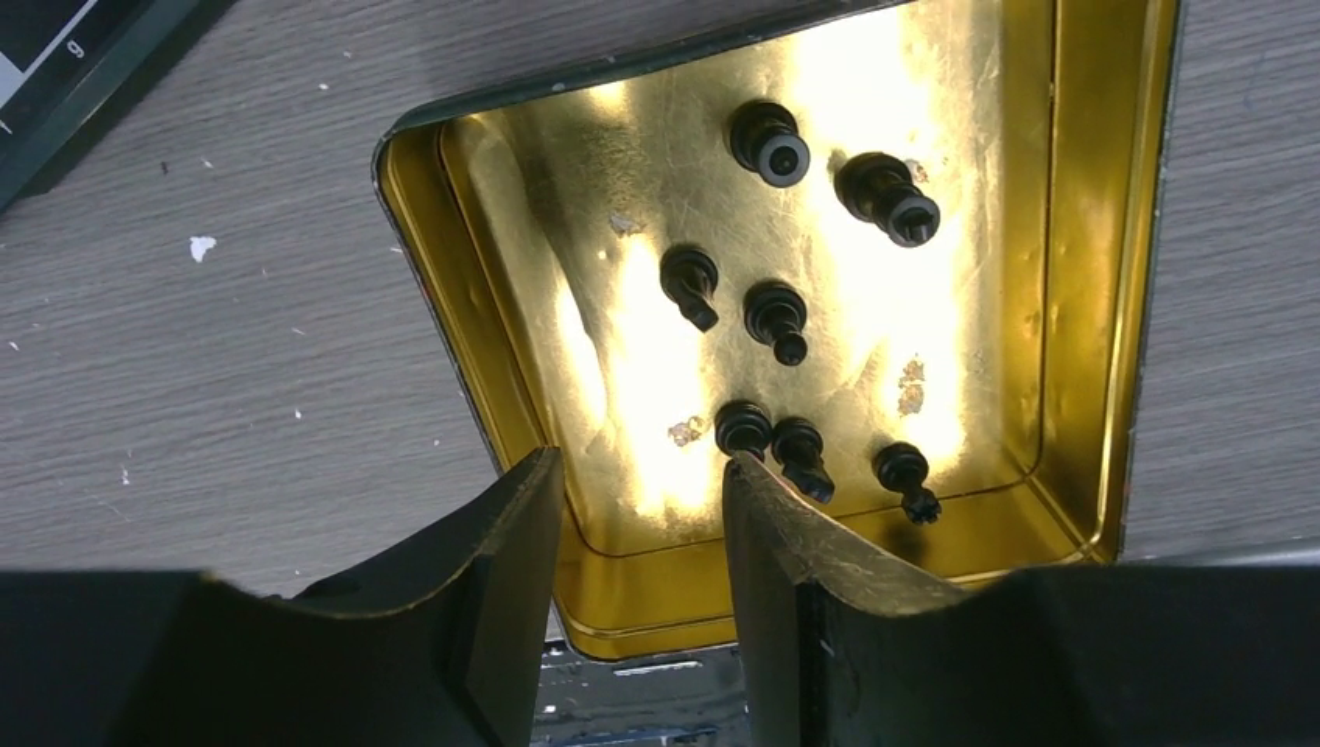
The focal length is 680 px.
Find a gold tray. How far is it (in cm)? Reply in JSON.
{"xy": [565, 171], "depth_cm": 19.5}
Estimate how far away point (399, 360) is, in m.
0.23
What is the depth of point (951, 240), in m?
0.20
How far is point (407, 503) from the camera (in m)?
0.26
